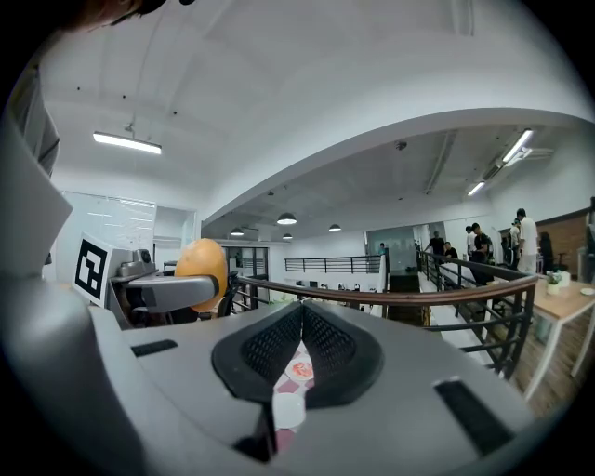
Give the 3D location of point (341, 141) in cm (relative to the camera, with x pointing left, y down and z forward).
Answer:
(-31.2, -73.9, 98.3)

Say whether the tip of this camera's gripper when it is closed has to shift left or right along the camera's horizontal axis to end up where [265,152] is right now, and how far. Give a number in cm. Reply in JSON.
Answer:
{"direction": "left", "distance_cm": 47.0}

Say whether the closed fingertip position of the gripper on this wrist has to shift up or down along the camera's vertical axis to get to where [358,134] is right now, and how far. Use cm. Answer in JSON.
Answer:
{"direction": "up", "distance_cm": 81.4}

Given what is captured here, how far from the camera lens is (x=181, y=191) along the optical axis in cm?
258.6

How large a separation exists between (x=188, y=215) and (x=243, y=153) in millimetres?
2144

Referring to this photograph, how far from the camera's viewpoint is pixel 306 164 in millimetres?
1281

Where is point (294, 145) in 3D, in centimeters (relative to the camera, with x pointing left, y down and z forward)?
(8.6, -91.6, 130.8)

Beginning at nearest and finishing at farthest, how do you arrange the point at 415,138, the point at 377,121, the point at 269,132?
the point at 377,121
the point at 269,132
the point at 415,138

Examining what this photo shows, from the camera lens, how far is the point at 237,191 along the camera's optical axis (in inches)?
76.38

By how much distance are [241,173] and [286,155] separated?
99.5 cm

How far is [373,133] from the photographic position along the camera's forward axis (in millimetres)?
857

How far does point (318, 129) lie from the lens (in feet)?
3.73

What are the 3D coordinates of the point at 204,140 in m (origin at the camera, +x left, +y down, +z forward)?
(2.075, -1.982, 2.297)

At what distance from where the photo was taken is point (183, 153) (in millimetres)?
2411

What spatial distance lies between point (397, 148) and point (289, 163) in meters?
1.97

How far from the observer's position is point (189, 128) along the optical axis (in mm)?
1888

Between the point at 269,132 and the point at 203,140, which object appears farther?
the point at 203,140

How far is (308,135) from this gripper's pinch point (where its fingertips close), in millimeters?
1503

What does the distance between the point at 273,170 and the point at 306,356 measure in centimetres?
163.0

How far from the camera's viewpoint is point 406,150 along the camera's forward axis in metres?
2.55

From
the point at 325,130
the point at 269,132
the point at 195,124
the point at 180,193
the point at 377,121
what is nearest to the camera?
the point at 377,121

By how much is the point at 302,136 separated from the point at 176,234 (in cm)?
353.0

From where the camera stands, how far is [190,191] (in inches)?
107.95

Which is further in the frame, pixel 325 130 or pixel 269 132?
pixel 269 132

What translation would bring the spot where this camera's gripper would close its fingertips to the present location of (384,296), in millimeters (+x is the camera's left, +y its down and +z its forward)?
(-550, 360, 703)

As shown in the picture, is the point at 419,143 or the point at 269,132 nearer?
the point at 269,132

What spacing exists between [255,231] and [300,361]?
625.4cm
